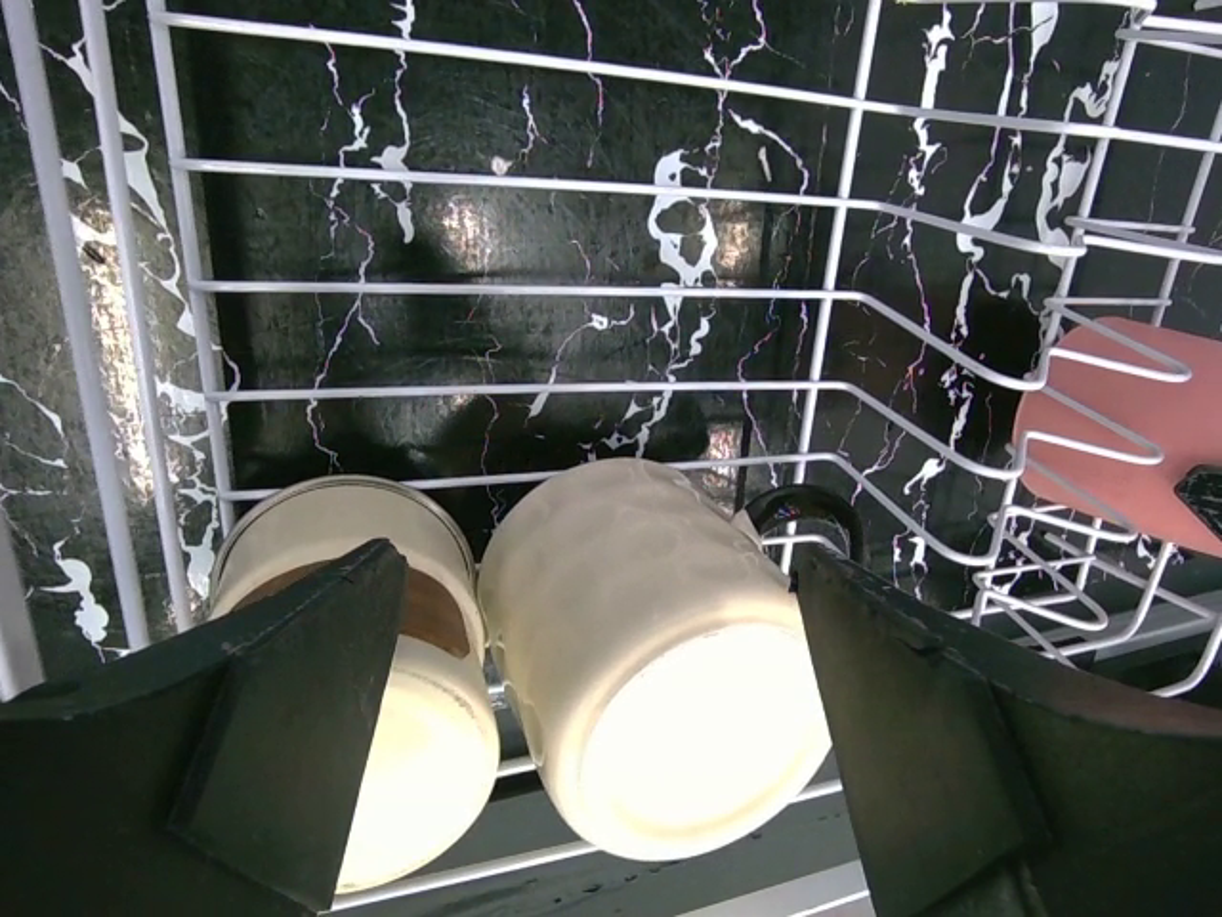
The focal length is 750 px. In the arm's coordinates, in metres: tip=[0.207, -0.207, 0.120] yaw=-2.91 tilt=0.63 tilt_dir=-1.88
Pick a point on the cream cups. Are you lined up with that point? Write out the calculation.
Cream cups: pixel (661, 669)
Where the gripper would land if lowered straight down: (488, 418)
Gap right in the image ≈ 0.015 m
Gap up in the image ≈ -0.030 m
Image right, in the arm's axes = (cos(yaw), sin(yaw)) = (cos(-2.91), sin(-2.91)) = (-0.973, -0.230)
Image up, in the arm's axes = (-sin(yaw), cos(yaw)) = (0.230, -0.973)
Move = gap right * image right + gap up * image up = 0.015 * (-0.973, -0.230) + (-0.030) * (0.230, -0.973) = (-0.021, 0.026) m
Goal = tip + move = (0.207, -0.207) + (-0.021, 0.026) = (0.186, -0.181) m
Distance to move = sqrt((-0.021)^2 + 0.026^2) = 0.033 m
Lined up (within 0.02 m)? 0.033 >= 0.02, so no
